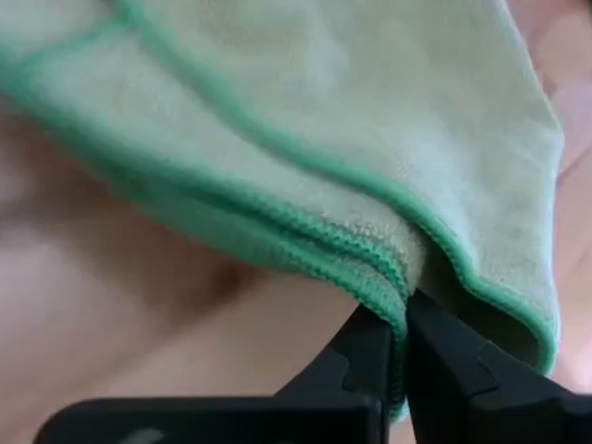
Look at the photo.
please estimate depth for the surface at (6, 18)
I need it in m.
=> 0.137 meters
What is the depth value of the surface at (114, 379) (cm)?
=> 12.2 centimeters
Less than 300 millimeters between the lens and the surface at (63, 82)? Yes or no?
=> yes
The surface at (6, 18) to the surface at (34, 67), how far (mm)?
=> 17 millimeters
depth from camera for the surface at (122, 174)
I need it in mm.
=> 135 millimeters
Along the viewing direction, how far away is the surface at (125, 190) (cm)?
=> 13.9 centimeters
